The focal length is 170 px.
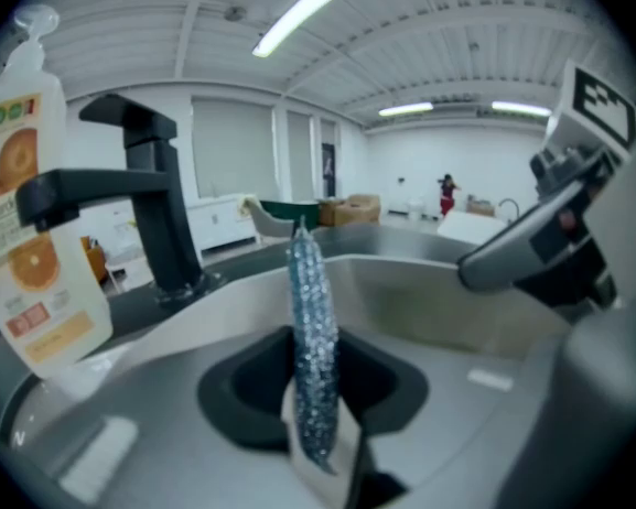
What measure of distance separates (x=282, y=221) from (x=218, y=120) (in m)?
2.45

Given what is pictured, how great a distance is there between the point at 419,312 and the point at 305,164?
146.96 inches

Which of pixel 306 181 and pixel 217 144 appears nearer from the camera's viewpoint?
pixel 217 144

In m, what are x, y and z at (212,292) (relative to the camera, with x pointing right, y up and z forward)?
(-0.106, -0.040, 0.148)

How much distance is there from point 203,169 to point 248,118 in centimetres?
123.2

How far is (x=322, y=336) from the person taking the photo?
90mm

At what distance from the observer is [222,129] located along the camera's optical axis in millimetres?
1993

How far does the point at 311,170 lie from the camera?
3.41 m

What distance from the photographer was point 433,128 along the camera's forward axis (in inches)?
114.67

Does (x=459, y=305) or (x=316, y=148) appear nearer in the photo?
(x=459, y=305)

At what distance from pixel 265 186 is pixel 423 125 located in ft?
12.92

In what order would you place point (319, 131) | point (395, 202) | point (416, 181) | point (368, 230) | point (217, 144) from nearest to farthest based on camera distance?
point (368, 230), point (217, 144), point (319, 131), point (416, 181), point (395, 202)

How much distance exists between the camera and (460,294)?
112mm

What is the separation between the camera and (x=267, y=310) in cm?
15.1

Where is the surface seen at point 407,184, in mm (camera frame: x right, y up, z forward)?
(2340, 1793, 3836)

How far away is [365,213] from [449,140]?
2.98 m

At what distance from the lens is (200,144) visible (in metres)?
1.85

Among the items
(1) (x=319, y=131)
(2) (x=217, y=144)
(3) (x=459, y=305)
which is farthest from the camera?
(1) (x=319, y=131)

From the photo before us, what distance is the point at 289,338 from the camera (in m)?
0.09

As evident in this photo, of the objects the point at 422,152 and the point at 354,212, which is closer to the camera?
the point at 354,212

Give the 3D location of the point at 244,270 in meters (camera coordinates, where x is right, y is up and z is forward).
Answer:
(-0.093, -0.021, 0.198)

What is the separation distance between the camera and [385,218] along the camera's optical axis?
383.4cm

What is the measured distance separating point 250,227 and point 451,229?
2.50 metres
